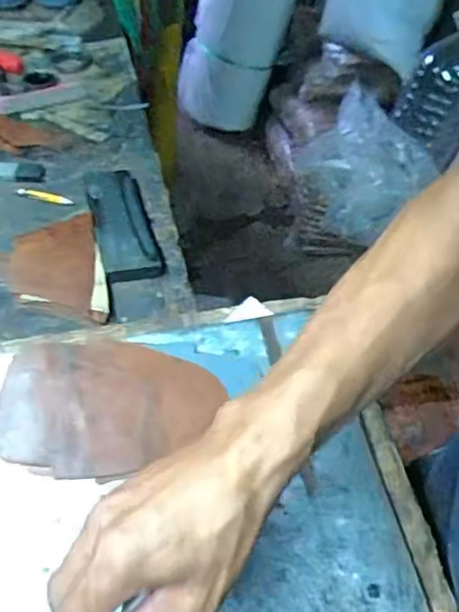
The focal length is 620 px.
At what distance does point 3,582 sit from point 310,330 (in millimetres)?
238

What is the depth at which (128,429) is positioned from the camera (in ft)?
1.415

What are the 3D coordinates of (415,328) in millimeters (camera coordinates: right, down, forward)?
(102, 12, 350)

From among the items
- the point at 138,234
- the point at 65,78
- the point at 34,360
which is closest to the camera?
the point at 34,360

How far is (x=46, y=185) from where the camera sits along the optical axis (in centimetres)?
63.7

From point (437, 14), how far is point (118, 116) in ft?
4.516

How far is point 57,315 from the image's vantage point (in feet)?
1.725

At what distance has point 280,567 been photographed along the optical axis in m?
0.391

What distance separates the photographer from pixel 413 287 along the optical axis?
1.151 ft

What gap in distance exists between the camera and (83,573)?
0.306 meters

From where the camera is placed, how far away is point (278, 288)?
181.6cm

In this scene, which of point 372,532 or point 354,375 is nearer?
point 354,375

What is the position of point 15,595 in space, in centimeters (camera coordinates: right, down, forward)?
(-12.7, 17.1, 37.7)

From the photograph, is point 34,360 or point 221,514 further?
point 34,360

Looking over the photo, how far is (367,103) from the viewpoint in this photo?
5.472 ft

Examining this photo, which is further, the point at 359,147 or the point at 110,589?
the point at 359,147

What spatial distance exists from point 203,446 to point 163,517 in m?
0.044

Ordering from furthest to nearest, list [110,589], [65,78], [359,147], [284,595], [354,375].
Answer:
[359,147] → [65,78] → [284,595] → [354,375] → [110,589]

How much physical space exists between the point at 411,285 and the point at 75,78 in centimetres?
63.1

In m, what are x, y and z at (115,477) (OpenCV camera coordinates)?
(-0.076, 0.113, 0.419)

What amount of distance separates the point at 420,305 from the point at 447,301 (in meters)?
0.016

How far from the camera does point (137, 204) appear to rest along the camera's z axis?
2.056 ft

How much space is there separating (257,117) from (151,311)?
1.716 metres
